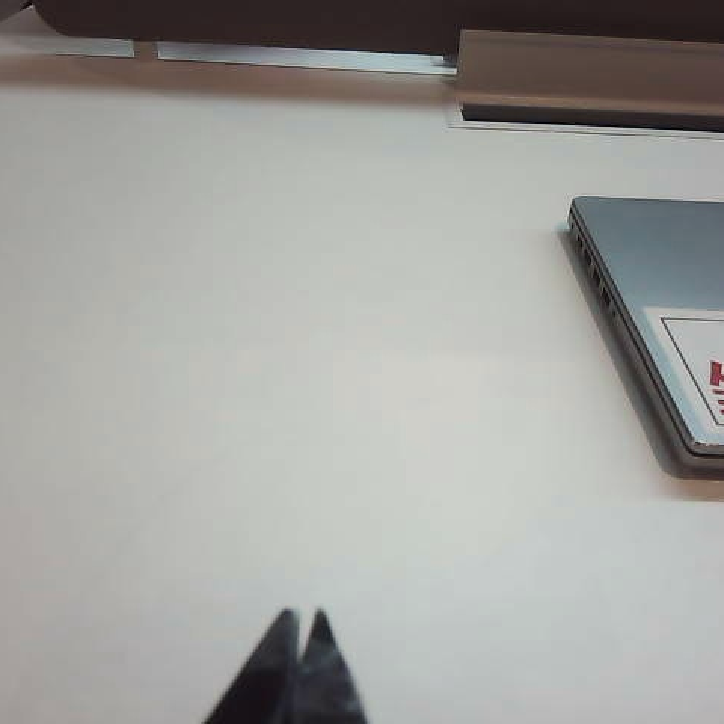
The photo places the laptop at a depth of 368mm.
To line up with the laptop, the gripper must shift right.
